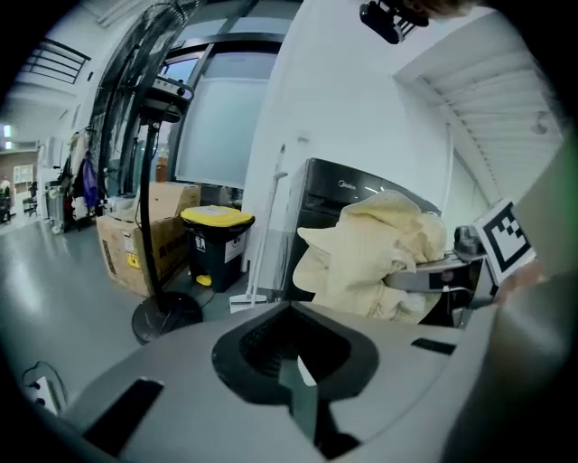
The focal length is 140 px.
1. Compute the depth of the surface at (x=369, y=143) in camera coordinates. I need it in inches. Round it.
37 inches
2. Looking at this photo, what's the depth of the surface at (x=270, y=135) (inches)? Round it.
35 inches
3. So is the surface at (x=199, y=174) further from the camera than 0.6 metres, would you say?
yep
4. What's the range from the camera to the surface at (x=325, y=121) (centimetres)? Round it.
89 centimetres
